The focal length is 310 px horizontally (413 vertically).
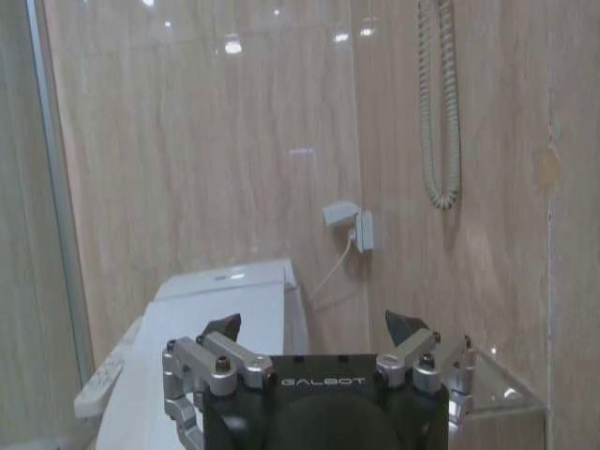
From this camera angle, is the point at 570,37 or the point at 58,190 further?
the point at 58,190

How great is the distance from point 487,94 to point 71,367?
140.5 centimetres

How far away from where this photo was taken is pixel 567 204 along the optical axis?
306mm

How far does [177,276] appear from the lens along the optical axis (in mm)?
1024

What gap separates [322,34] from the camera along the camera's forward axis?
1120mm

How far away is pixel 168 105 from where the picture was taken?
1.115 meters

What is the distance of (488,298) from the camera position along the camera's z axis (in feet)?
1.438

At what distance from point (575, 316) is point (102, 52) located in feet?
4.590

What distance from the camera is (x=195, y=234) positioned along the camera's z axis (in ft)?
3.695

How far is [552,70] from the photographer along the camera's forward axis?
317mm

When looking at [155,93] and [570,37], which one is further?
[155,93]

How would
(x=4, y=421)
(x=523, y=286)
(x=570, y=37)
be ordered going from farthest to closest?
(x=4, y=421) → (x=523, y=286) → (x=570, y=37)

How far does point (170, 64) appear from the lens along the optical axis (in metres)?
1.111

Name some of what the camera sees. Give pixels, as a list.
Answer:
- lid (244, 314)

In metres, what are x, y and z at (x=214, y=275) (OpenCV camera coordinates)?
(-0.275, 0.105, 0.940)

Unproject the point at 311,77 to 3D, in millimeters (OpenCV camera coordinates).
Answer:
(31, -422, 1123)

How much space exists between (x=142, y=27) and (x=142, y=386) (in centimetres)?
94.4

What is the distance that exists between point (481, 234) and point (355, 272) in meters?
0.690
